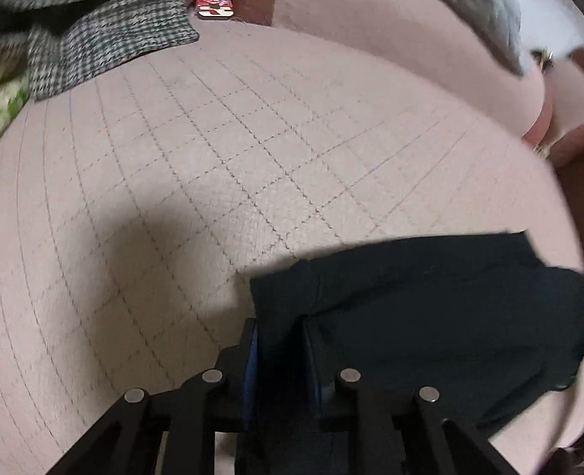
From the viewpoint of this photo, the spot at pixel 215,163 is 181mm away.
In this image, the depth of the spot at pixel 123,235 is roughly 144mm.
The estimated depth of the spot at pixel 222,261 from the camera is 154mm.
As the crow flies, the spot at pixel 222,261 to the spot at pixel 213,264 is 6mm.
Going straight from the spot at pixel 202,44 to the spot at pixel 207,41 covers 11mm.
From the viewpoint, the spot at pixel 202,44 is farther than the spot at pixel 396,367 by approximately 116mm.
